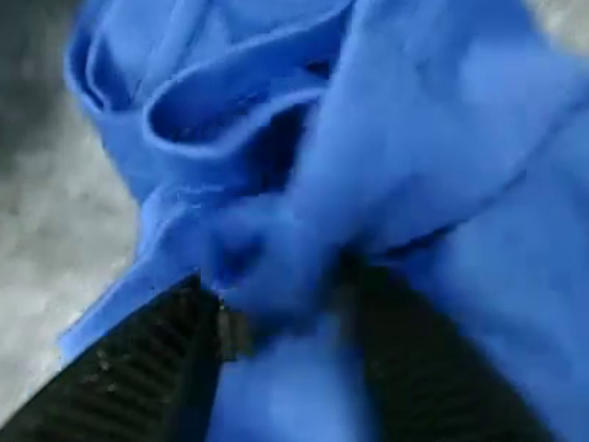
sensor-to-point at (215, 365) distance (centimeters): 11.6
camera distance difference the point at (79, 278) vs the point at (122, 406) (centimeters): 4.1
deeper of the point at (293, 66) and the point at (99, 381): point at (293, 66)
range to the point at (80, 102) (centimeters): 11.7
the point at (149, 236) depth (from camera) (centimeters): 12.5
